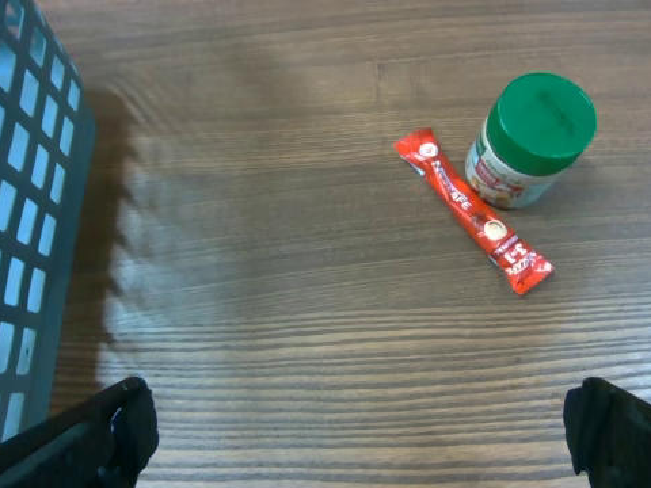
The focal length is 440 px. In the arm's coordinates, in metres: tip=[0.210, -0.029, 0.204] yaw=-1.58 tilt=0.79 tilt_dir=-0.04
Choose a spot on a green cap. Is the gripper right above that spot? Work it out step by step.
Green cap: at (543, 114)
Going straight down, the gripper lands at: (354, 398)
Error right in the image ~ 0.118 m
Error up in the image ~ 0.174 m
Image right, in the arm's axes = (cos(yaw), sin(yaw)) = (cos(-1.58), sin(-1.58)) = (-0.009, -1.000)
Image up, in the arm's axes = (-sin(yaw), cos(yaw)) = (1.000, -0.009)
Move = error right * image right + error up * image up = 0.118 * (-0.009, -1.000) + 0.174 * (1.000, -0.009) = (0.173, -0.120) m
New position = tip + move = (0.210, -0.029) + (0.173, -0.120) = (0.383, -0.149) m
Length of the move = sqrt(0.173**2 + (-0.120)**2) = 0.211 m
Lined up (within 0.02 m)? 0.211 >= 0.02, so no
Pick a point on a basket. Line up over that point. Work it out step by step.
Basket: at (11, 115)
Going straight down, the gripper lands at: (354, 398)
Error right in the image ~ -0.192 m
Error up in the image ~ 0.146 m
Image right, in the arm's axes = (cos(yaw), sin(yaw)) = (cos(-1.58), sin(-1.58)) = (-0.009, -1.000)
Image up, in the arm's axes = (-sin(yaw), cos(yaw)) = (1.000, -0.009)
Move = error right * image right + error up * image up = -0.192 * (-0.009, -1.000) + 0.146 * (1.000, -0.009) = (0.148, 0.191) m
New position = tip + move = (0.210, -0.029) + (0.148, 0.191) = (0.358, 0.162) m
Length of the move = sqrt(0.148**2 + 0.191**2) = 0.242 m
Already lined up (within 0.02 m)? 0.242 >= 0.02, so no
